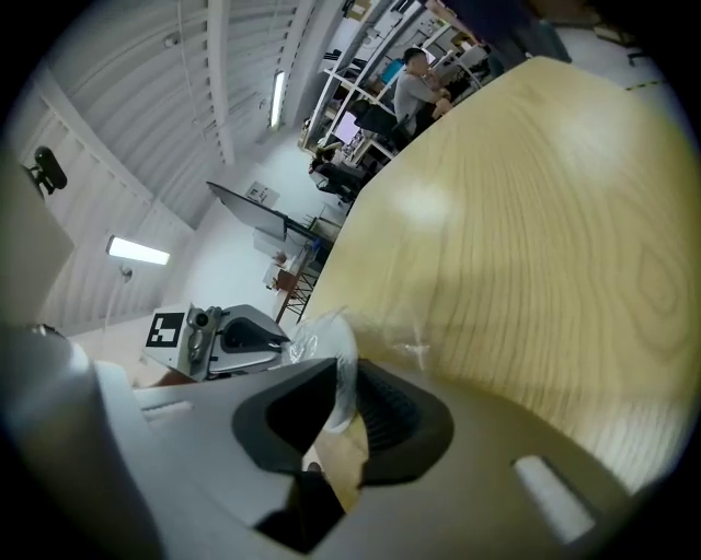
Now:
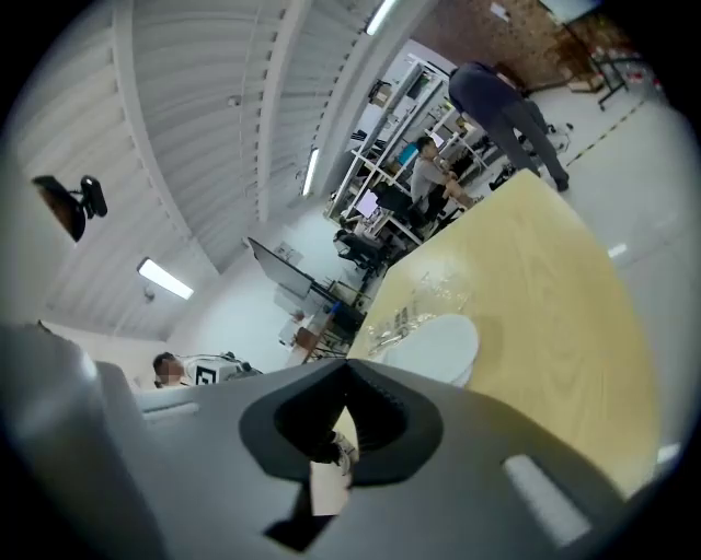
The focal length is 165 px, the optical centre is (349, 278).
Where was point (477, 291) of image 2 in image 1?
[473, 191]
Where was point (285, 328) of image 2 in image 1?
[268, 273]
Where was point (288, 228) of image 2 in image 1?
[260, 165]
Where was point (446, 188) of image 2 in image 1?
[436, 107]
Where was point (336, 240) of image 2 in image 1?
[312, 171]
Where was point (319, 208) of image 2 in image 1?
[292, 139]
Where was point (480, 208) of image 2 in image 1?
[475, 98]
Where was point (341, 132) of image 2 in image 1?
[311, 53]
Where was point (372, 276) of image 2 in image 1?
hidden
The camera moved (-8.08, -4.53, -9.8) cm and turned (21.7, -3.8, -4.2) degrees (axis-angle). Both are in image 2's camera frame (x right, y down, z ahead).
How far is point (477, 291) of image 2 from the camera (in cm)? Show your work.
Same point in image 1: (473, 191)
Lens distortion: too large to triangulate
Estimated depth ≈ 23.8 cm
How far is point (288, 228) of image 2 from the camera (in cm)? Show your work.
Same point in image 1: (260, 165)
Lens distortion: too large to triangulate
Estimated depth ≈ 369.4 cm
